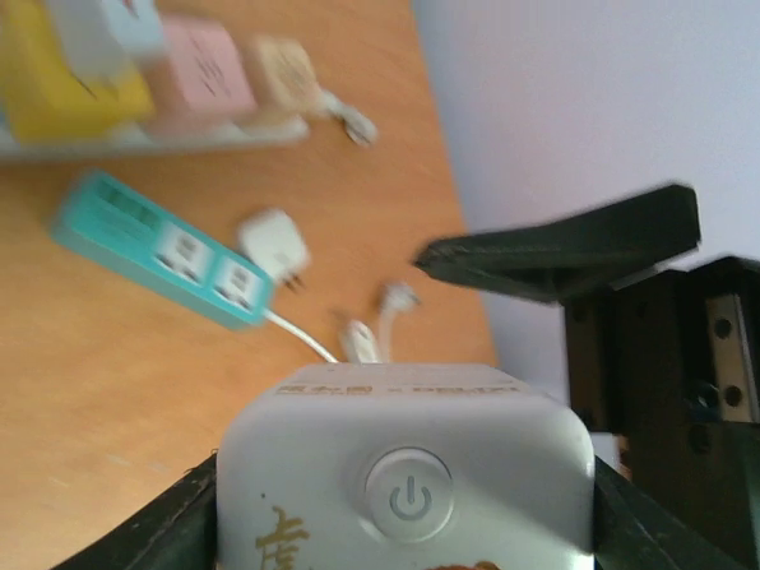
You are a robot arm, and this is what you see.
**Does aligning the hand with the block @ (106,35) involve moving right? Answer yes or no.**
No.

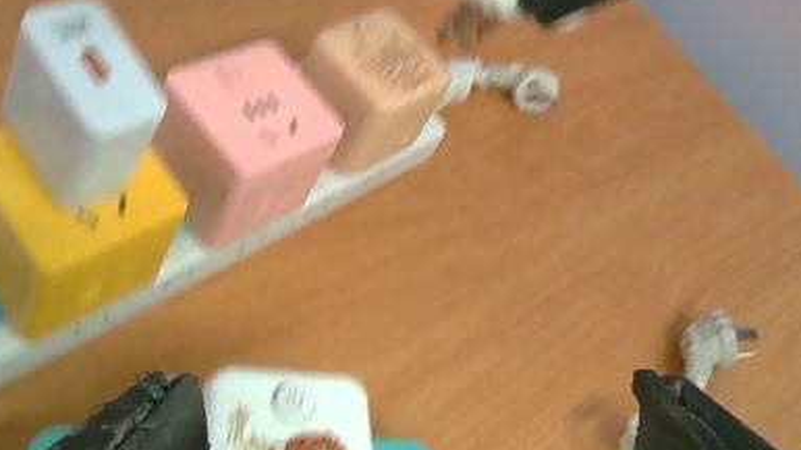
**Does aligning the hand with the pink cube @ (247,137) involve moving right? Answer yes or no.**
No.

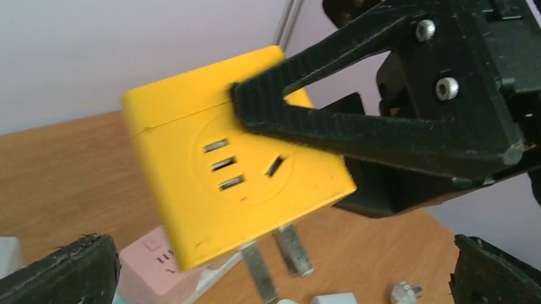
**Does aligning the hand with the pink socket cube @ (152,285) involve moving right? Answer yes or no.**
No.

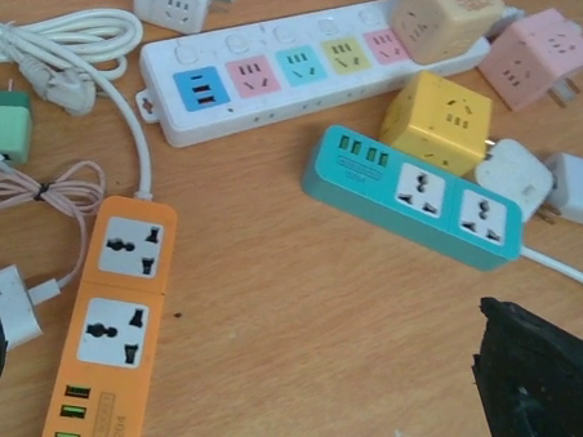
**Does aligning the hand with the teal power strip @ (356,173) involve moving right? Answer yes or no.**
Yes.

